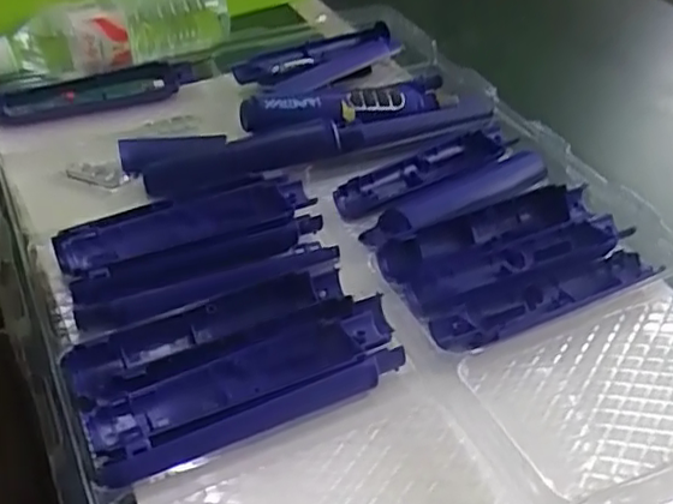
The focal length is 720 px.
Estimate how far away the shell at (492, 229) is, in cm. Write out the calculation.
Opposite edges: (379, 266), (582, 195)
Actual span: about 15.1 cm
Apparent span = sqrt((582 - 379)^2 + (266 - 195)^2) = 215 px
Depth = focal length * actual span / apparent span = 720 * 15.1 / 215 = 50.6 cm
